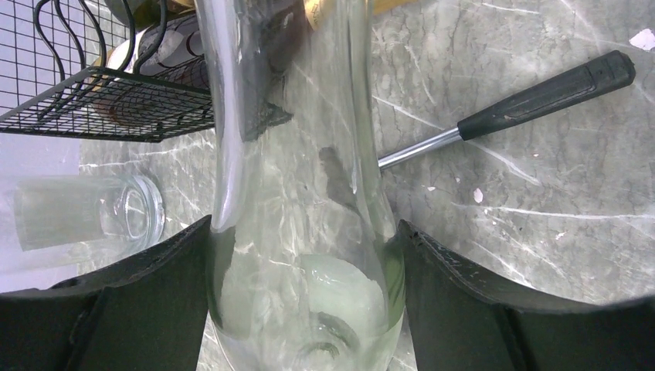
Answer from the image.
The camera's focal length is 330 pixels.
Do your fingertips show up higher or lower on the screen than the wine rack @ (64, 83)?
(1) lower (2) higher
(1)
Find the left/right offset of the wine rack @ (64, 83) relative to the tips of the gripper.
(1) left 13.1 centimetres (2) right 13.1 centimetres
(1)
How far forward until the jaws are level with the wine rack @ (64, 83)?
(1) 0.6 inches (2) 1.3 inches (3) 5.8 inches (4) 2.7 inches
(4)
